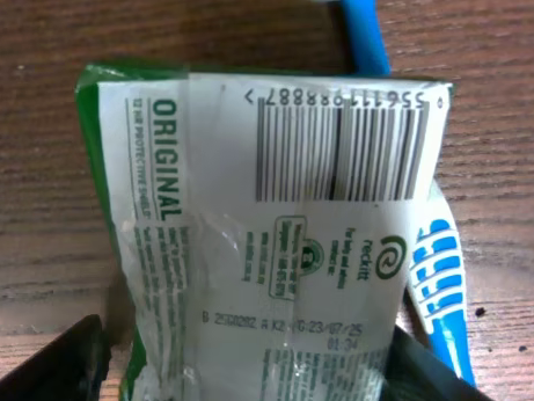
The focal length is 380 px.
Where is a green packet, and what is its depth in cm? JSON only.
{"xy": [262, 169], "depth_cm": 5.5}
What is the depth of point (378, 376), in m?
0.068
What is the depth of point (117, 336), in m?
0.100
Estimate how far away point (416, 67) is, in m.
0.081
